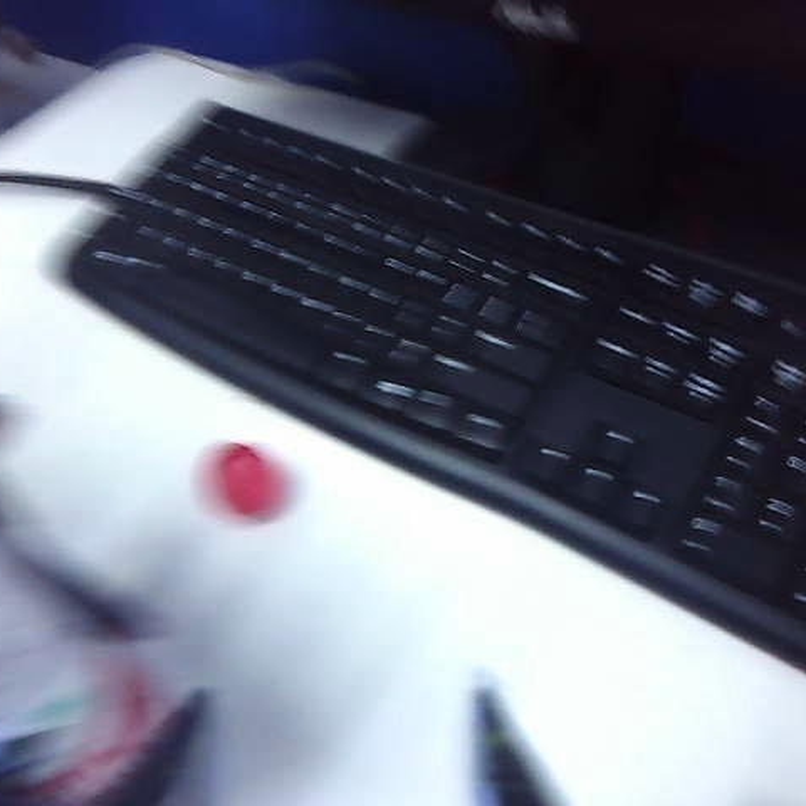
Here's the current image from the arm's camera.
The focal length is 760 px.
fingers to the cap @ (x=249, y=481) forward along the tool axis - 7.5 inches
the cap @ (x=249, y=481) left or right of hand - left
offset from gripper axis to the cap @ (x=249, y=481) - left 2.5 inches and down 4.5 inches
